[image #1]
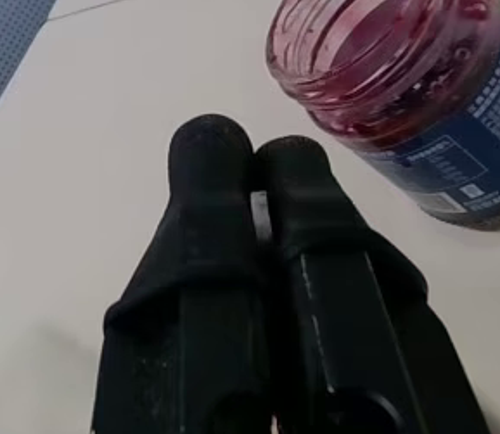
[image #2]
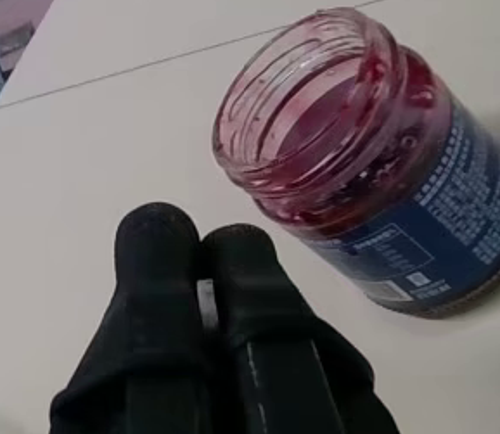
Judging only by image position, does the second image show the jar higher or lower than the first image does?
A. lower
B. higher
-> A.
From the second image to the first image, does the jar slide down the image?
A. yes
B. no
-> B.
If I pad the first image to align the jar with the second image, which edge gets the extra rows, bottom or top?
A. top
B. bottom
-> A.
